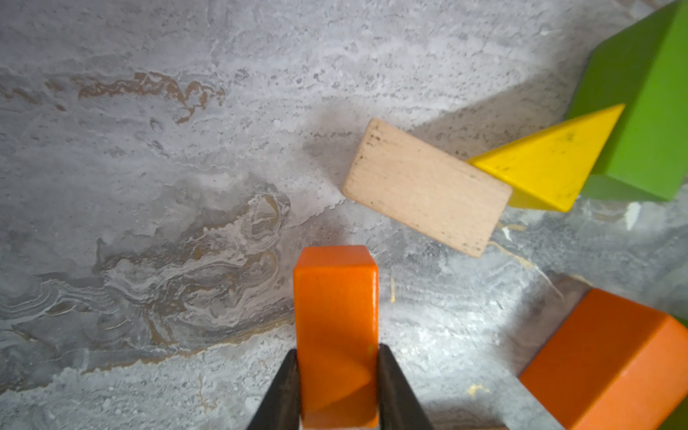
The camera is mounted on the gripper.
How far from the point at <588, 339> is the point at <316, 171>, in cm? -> 14.7 cm
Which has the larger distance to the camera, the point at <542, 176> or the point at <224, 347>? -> The point at <224, 347>
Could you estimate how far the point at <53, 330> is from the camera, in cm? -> 12.5 cm
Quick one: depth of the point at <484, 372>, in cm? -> 12.7 cm
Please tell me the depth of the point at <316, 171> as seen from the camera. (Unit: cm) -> 11.6 cm
